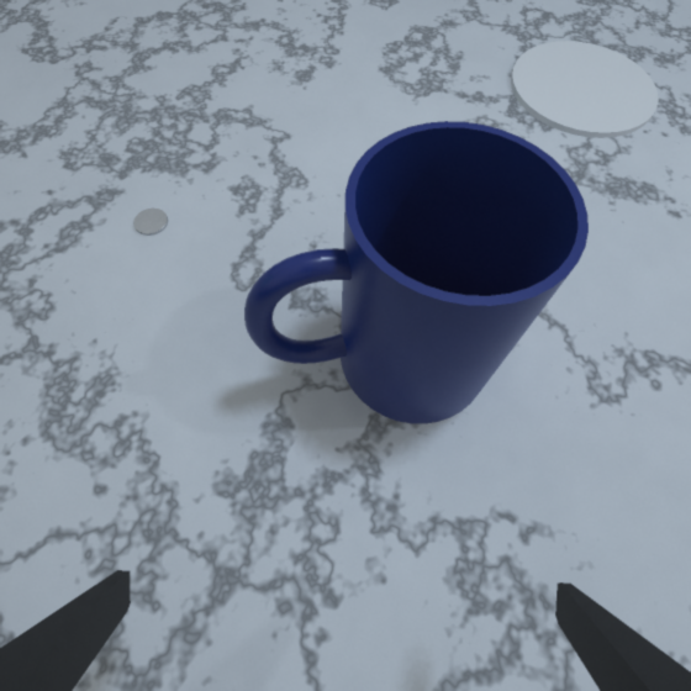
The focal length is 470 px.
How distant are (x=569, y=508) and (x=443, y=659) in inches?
3.07

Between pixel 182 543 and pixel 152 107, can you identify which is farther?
pixel 152 107

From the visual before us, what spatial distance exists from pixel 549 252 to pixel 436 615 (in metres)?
0.138

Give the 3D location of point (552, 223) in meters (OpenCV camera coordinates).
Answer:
(0.067, -0.040, 0.153)

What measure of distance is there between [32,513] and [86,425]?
0.129 ft

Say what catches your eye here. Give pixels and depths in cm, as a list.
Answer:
- coin [151, 221]: 25.9 cm
- mug [444, 238]: 20.1 cm
- coaster [584, 89]: 31.7 cm

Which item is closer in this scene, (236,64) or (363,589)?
(363,589)

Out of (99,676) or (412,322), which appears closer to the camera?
(412,322)

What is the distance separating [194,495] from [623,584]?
17.5 centimetres

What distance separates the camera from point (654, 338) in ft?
0.770

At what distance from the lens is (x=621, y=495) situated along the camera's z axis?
19.9 cm

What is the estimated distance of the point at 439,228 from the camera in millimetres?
196

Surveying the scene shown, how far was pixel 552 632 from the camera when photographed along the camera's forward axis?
0.176m

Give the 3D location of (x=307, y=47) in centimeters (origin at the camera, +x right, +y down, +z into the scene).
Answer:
(-2.7, -21.4, 33.7)

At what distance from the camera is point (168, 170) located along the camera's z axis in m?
0.279

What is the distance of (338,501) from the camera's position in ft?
0.642

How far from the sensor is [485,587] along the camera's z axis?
0.598ft

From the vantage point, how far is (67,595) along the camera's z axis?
0.178 m
